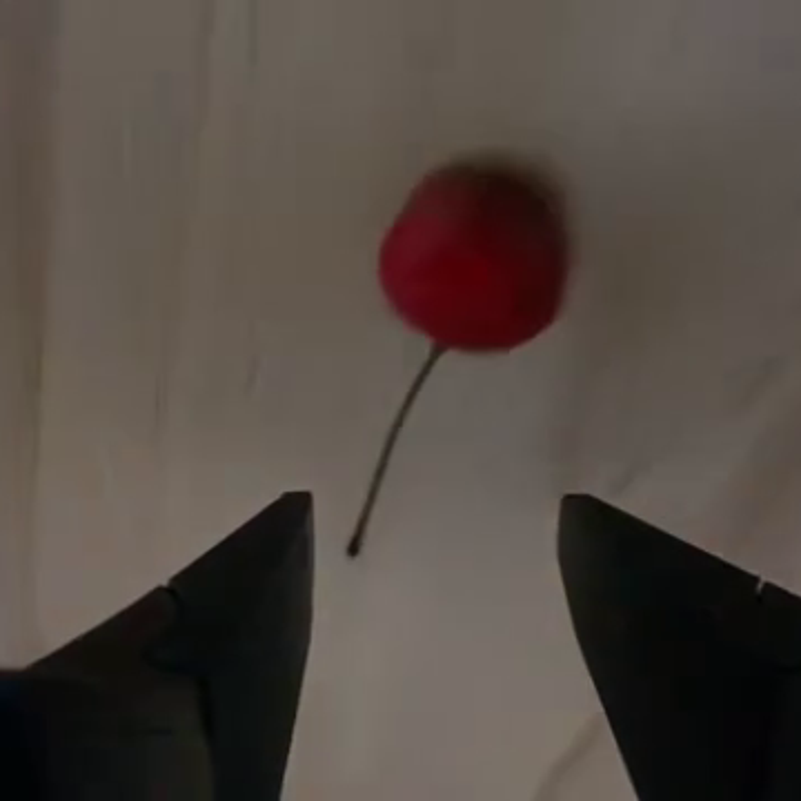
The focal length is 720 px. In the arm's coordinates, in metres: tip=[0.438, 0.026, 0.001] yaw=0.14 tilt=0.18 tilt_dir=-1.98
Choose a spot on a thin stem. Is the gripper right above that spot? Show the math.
Thin stem: at (394, 430)
Spot straight below the gripper: (439, 492)
Offset right in the image ≈ -0.007 m
Offset up in the image ≈ 0.012 m
Image right, in the arm's axes = (cos(yaw), sin(yaw)) = (cos(0.14), sin(0.14)) = (0.990, 0.140)
Image up, in the arm's axes = (-sin(yaw), cos(yaw)) = (-0.140, 0.990)
Move = offset right × image right + offset up × image up = -0.007 × (0.990, 0.140) + 0.012 × (-0.140, 0.990) = (-0.009, 0.011) m
New position = tip + move = (0.438, 0.026) + (-0.009, 0.011) = (0.429, 0.037) m
Distance to move = √((-0.009)² + 0.011²) = 0.014 m
Lined up (within 0.02 m)? 0.014 < 0.02, so yes
